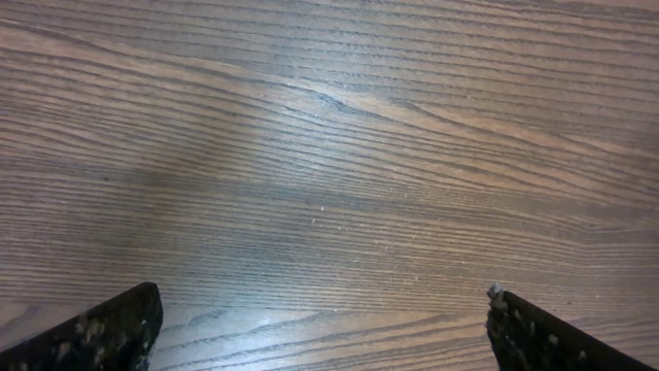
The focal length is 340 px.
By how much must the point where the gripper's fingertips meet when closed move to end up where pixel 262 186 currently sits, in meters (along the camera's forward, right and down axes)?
(0.135, -0.046, -0.034)

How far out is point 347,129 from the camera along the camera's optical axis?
23.8 cm

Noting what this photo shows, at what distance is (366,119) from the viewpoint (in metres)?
0.240

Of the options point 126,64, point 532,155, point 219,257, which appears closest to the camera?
point 126,64

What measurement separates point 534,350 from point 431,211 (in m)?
0.191

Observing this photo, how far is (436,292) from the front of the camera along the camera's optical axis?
0.276 metres

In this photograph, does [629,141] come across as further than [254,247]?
Yes

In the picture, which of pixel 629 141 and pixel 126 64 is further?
pixel 629 141

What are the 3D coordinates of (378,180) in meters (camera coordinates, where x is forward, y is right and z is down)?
(0.249, 0.036, -0.004)

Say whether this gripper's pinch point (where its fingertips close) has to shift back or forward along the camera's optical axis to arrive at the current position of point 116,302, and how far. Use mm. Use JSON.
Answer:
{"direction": "back", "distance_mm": 18}

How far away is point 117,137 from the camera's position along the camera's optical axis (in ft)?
0.676

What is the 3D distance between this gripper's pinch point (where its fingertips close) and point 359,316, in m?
0.184

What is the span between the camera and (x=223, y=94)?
0.709 feet

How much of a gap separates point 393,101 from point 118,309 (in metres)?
0.212

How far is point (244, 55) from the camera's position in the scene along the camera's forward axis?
0.215 metres

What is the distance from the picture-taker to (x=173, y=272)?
0.226 metres

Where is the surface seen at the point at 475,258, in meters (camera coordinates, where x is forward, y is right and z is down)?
(0.280, 0.121, 0.060)

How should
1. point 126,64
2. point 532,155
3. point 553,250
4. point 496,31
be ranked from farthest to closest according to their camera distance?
point 553,250, point 532,155, point 496,31, point 126,64

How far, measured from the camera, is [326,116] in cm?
23.4

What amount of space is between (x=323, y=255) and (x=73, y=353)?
0.192 meters

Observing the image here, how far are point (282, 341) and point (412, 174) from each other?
16.0 cm

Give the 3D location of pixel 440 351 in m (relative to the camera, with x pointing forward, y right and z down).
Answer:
(0.287, 0.095, 0.143)

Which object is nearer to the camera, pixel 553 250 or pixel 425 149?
pixel 425 149

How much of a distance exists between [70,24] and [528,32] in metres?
0.314

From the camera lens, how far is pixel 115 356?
0.078m

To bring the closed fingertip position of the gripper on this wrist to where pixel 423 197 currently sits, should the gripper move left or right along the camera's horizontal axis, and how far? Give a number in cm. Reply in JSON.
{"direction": "right", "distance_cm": 7.3}

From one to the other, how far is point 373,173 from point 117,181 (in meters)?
0.170
